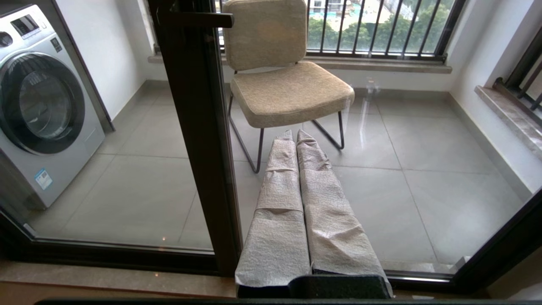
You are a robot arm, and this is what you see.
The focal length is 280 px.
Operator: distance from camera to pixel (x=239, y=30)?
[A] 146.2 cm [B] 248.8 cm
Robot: [A] 146.2 cm
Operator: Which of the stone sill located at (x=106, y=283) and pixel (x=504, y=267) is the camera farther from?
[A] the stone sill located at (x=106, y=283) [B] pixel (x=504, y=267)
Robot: [A] the stone sill located at (x=106, y=283)
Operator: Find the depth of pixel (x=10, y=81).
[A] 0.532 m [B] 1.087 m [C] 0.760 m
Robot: [B] 1.087 m
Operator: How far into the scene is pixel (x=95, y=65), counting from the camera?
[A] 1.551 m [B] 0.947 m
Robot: [A] 1.551 m
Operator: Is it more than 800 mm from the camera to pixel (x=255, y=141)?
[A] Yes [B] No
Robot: [A] Yes
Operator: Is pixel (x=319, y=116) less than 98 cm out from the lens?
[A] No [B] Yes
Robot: [A] No
